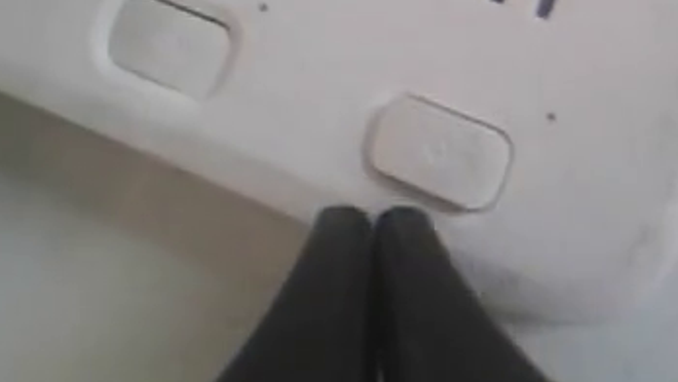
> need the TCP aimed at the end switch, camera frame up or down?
up
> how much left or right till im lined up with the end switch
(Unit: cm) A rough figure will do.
right by 1 cm
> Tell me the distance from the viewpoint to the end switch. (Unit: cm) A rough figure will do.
12 cm
